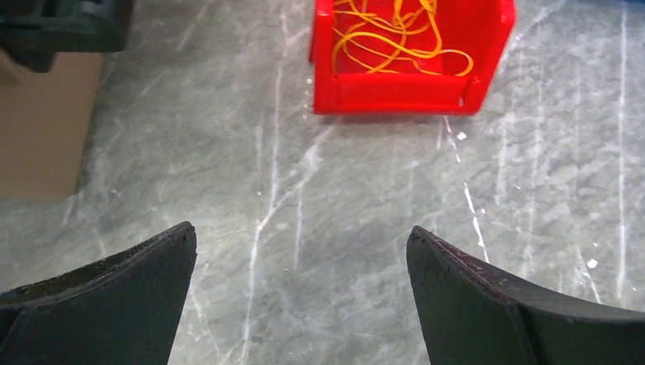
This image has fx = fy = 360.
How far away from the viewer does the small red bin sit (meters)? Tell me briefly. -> The small red bin sits 0.242 m from the camera.
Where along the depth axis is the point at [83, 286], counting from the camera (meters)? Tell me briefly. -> The estimated depth of the point at [83, 286] from the camera is 0.079 m.
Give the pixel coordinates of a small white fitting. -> The camera can't see the small white fitting from here.
